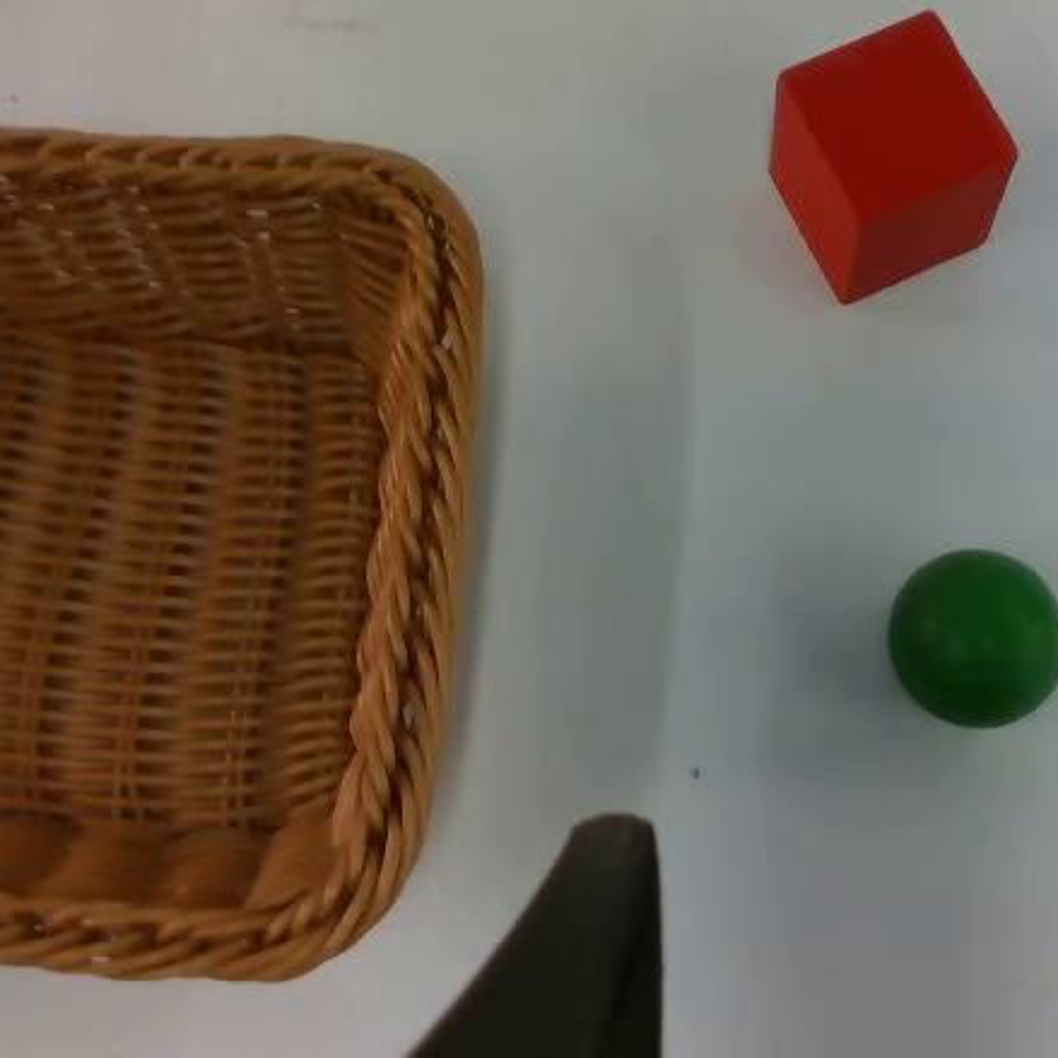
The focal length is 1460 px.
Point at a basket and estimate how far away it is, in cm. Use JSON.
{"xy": [215, 336], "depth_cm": 39.9}
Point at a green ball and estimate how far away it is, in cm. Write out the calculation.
Position in the image: (977, 625)
Edges: (914, 575), (1041, 703)
Size in pixels = sqrt((1041 - 914)^2 + (703 - 575)^2) = 180 px
Real size ≈ 4.3 cm
Distance = focal length * real size / size in pixels = 1460 * 4.3 / 180 = 34.9 cm
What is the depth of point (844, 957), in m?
0.36
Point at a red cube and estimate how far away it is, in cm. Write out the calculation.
Position in the image: (890, 143)
Edges: (837, 49), (942, 258)
Size in pixels = sqrt((942 - 837)^2 + (258 - 49)^2) = 234 px
Real size ≈ 6.4 cm
Distance = focal length * real size / size in pixels = 1460 * 6.4 / 234 = 39.9 cm
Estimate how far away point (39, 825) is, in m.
0.35
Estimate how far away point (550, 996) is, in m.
0.09
